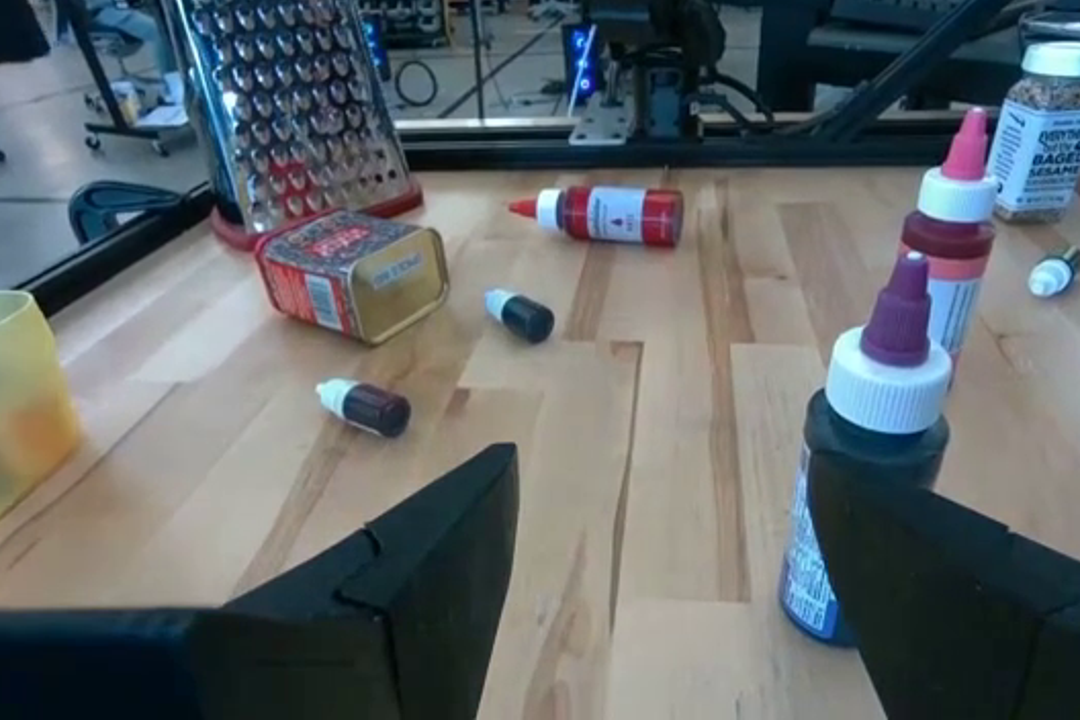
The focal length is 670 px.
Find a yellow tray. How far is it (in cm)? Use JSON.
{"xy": [11, 416], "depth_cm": 25.8}
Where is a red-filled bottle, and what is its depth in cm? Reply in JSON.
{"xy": [948, 228], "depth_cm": 25.8}
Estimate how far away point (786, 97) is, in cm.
82.5
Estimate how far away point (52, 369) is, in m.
0.273
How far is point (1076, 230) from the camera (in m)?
0.433
